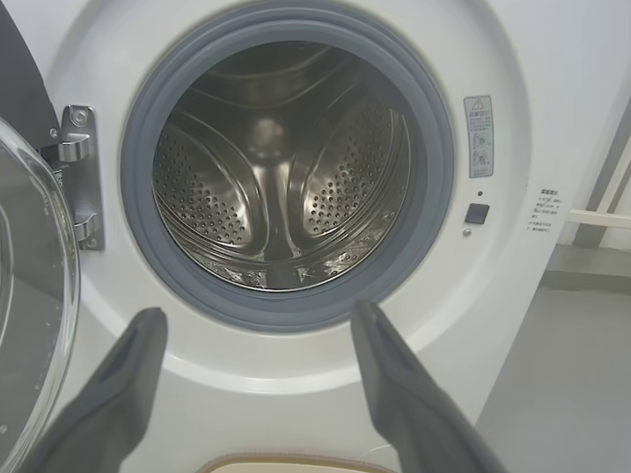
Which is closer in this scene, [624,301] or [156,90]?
[156,90]

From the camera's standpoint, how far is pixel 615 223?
1.61m

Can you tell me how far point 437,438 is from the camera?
0.224 ft

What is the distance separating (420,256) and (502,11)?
9.57 inches

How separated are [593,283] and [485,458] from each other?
1707 mm

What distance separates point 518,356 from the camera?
42.93 inches

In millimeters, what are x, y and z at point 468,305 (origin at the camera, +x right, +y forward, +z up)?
(176, 518, -82)

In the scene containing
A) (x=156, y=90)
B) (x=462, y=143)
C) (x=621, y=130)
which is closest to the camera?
(x=156, y=90)

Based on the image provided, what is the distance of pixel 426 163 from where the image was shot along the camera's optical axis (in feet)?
1.52

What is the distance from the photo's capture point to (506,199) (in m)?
0.49

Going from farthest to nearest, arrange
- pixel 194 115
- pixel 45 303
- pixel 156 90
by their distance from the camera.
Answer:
pixel 194 115, pixel 156 90, pixel 45 303

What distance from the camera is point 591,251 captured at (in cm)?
166.7

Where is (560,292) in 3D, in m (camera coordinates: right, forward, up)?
(0.797, 1.484, -0.187)

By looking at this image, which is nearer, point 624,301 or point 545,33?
point 545,33

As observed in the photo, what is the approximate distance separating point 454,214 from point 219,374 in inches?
13.00

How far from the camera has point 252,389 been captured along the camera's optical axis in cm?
51.5

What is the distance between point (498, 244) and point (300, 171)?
38.3 cm

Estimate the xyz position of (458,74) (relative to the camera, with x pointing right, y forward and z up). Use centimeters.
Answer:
(13.3, 43.2, 15.1)

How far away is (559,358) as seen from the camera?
3.678ft

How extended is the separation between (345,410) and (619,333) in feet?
3.64

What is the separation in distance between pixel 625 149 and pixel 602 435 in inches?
39.97

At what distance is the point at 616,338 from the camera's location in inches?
49.48
